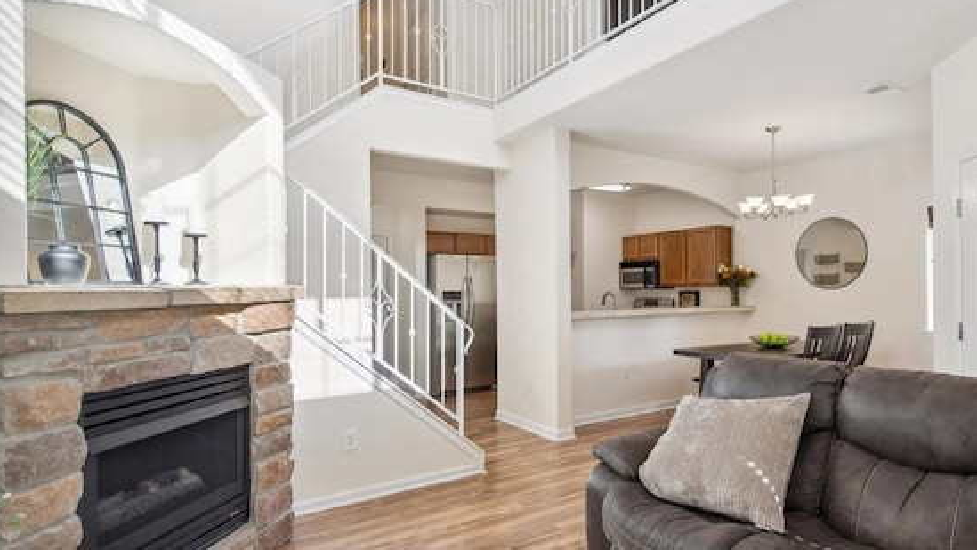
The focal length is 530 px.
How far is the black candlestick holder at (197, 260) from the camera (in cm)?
255.8
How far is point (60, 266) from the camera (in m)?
1.95
